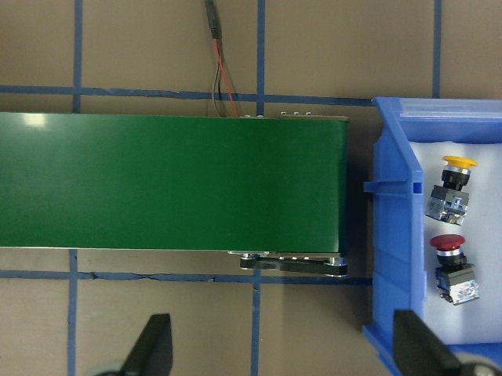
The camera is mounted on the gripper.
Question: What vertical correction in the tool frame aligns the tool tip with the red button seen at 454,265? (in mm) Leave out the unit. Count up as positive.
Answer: -66

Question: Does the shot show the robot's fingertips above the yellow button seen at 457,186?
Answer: no

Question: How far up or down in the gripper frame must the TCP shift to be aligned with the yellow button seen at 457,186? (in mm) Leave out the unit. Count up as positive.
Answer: 29

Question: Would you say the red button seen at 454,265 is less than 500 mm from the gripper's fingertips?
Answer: yes

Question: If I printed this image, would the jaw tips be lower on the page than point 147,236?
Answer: yes

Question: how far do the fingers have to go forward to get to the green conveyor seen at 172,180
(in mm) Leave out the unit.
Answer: 252

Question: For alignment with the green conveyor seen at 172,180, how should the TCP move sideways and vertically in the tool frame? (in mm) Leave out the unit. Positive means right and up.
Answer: (-101, 38)

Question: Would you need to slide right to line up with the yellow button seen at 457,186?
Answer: yes

